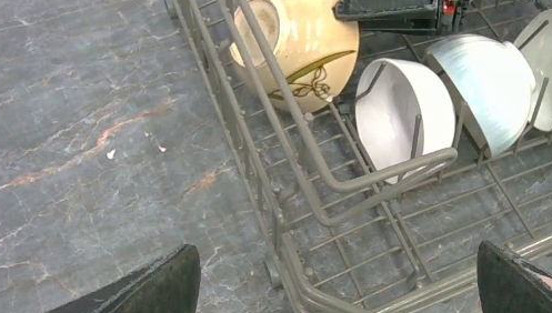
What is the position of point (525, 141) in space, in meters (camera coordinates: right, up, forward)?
(0.271, 0.017, 0.492)

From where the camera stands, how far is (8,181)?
472 millimetres

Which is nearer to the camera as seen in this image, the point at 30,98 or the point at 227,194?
the point at 227,194

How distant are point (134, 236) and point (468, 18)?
0.467m

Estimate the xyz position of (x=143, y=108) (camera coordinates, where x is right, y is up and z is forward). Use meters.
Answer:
(-0.132, 0.048, 0.519)

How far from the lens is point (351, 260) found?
424mm

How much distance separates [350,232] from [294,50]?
6.69 inches

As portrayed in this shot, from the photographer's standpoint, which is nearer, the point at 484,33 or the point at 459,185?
the point at 459,185

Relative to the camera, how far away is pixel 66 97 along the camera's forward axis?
528mm

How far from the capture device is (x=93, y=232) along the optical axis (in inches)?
17.43

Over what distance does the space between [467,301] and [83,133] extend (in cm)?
39.8

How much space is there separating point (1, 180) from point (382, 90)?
35.6 centimetres

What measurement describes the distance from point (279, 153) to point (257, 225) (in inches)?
3.23

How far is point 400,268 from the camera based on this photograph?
0.419 m

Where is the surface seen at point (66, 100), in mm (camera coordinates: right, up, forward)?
(-210, 55, 525)

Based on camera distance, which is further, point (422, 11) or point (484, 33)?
point (484, 33)

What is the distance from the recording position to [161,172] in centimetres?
47.6

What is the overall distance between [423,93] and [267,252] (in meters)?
0.193

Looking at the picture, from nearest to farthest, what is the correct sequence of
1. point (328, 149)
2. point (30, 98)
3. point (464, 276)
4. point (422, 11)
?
point (464, 276) < point (422, 11) < point (328, 149) < point (30, 98)

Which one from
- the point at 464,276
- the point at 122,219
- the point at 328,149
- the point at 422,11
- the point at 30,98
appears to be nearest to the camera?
the point at 464,276

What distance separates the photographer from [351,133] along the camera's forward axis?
492 mm

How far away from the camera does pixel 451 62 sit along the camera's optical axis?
386mm

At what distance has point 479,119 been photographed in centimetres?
37.5
